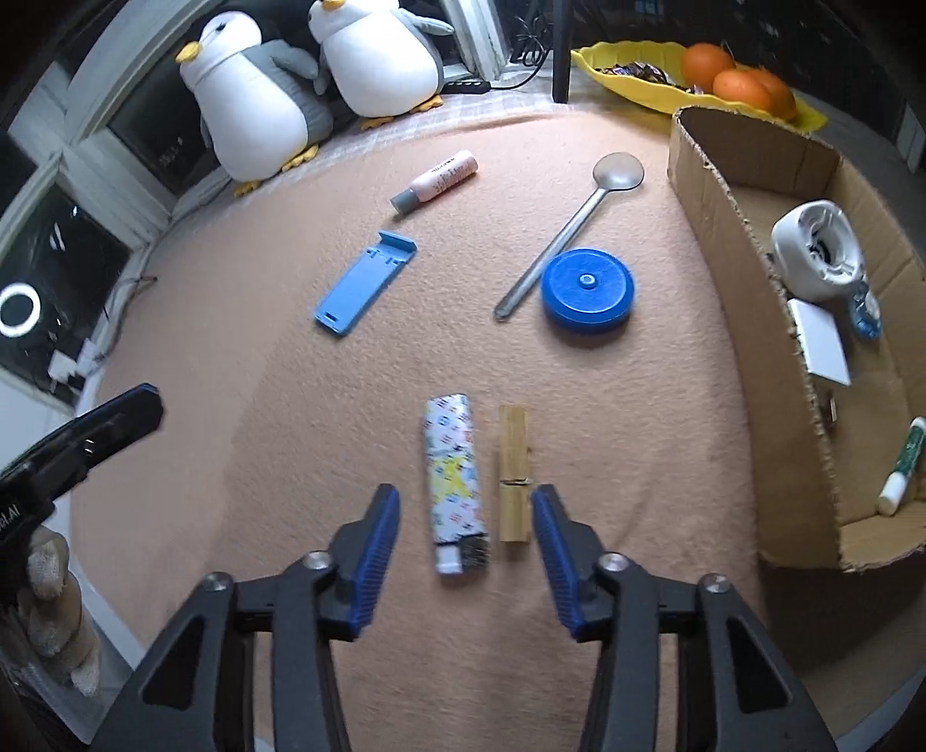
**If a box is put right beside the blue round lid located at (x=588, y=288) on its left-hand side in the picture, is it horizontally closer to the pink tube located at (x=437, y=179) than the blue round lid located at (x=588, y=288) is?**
yes

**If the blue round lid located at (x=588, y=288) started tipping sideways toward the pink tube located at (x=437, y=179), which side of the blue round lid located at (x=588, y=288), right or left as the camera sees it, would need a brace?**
left

